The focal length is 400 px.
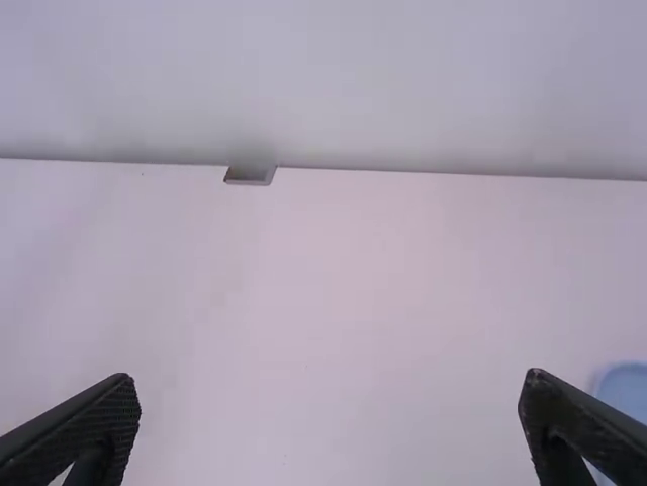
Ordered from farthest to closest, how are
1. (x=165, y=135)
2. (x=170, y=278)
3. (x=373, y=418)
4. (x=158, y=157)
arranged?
(x=158, y=157), (x=165, y=135), (x=170, y=278), (x=373, y=418)

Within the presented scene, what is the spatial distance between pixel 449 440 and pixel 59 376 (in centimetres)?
36.2

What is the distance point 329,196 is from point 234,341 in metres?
0.192

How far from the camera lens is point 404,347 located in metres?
0.344

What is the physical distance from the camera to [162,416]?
0.342 meters

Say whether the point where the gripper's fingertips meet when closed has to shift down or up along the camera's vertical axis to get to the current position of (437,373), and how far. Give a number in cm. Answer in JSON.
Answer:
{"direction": "down", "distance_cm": 6.9}

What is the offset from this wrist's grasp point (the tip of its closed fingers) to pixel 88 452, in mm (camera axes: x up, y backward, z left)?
(-6, 16, 48)

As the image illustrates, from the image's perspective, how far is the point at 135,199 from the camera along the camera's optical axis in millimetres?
507

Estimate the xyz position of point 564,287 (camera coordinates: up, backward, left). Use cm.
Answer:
(-3.5, -35.2, -21.5)

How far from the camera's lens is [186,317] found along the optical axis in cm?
39.6

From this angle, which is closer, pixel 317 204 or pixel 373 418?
pixel 373 418

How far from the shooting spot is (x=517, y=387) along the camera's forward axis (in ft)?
1.022

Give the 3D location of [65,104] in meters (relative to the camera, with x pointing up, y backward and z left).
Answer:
(0.189, -0.520, 0.344)

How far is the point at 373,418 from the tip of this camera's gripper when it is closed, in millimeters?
246

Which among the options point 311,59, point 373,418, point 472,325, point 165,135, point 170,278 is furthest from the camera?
point 165,135

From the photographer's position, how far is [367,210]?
0.438 meters

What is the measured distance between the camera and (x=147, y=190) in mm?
513

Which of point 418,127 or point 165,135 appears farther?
point 165,135

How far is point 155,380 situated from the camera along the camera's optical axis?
36.3cm

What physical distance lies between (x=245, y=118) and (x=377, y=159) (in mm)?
167

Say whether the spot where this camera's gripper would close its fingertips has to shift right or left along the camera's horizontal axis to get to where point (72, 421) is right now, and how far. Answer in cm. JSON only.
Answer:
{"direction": "left", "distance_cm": 4.7}

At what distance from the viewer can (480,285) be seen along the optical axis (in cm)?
36.6

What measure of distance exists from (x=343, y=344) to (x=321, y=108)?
10.14 inches

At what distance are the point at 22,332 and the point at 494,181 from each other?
20.93 inches

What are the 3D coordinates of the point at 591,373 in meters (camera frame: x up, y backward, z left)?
(-0.098, -0.308, -0.210)

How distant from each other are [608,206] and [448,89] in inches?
7.78
